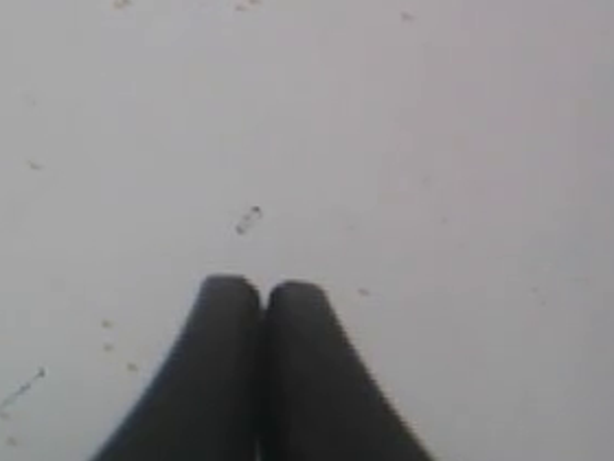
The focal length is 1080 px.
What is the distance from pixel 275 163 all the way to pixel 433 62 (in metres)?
0.047

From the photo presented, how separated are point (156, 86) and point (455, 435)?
10.7cm

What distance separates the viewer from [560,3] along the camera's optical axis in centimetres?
26.9

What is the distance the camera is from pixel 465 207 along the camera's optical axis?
0.261 m

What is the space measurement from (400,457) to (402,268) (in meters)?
0.170

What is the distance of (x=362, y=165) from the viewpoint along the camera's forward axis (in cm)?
26.1

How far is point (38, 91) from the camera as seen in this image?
0.843 feet

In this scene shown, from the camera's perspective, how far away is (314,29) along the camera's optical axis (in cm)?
26.4

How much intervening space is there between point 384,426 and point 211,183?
0.552 feet

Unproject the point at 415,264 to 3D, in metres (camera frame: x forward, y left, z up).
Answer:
(0.259, -0.026, -0.008)

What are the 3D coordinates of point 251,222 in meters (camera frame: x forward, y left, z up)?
(0.257, 0.013, 0.002)

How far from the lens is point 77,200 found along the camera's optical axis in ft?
0.835

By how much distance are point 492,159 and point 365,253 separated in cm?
3.9

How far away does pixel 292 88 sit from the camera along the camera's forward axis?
26.2 centimetres

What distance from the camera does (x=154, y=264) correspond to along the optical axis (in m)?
0.254

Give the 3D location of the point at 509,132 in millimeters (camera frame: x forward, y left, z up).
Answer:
(264, -49, 24)

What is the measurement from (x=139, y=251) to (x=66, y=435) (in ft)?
0.144

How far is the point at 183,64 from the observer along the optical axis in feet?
0.854
